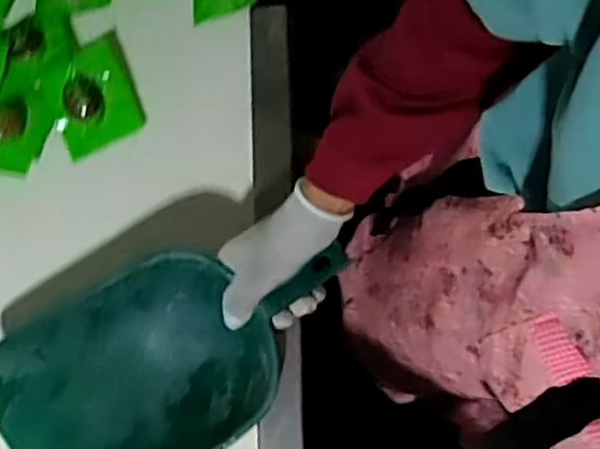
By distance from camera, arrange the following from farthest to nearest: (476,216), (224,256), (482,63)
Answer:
(224,256) → (476,216) → (482,63)

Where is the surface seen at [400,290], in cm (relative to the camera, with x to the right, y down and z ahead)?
(9.4, 6.2, 65.4)

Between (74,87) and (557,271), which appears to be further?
(74,87)

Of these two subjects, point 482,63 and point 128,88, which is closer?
point 482,63

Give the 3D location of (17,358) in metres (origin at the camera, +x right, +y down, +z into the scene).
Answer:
(-0.236, 0.112, 0.571)

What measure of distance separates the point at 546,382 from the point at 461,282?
3.92 inches

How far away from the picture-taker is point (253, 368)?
0.593 m

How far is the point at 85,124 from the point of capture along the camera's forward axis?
66.7cm

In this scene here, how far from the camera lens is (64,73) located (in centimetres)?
68.8

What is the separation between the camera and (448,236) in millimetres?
531

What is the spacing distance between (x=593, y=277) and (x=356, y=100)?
22.8 cm

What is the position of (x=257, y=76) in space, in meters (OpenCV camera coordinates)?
(-0.042, -0.145, 0.671)

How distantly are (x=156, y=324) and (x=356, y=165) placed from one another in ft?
0.769

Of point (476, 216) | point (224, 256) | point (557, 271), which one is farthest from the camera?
point (224, 256)

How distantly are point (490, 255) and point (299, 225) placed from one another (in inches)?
5.53

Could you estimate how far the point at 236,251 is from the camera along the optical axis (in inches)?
21.53

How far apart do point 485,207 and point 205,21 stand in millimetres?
362

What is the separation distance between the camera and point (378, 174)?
1.663ft

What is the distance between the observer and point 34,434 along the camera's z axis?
568 mm

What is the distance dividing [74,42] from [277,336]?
371mm

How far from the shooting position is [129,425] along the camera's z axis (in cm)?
58.8

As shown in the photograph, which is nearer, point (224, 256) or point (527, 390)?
point (527, 390)

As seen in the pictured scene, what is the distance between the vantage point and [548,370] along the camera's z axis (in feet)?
1.476
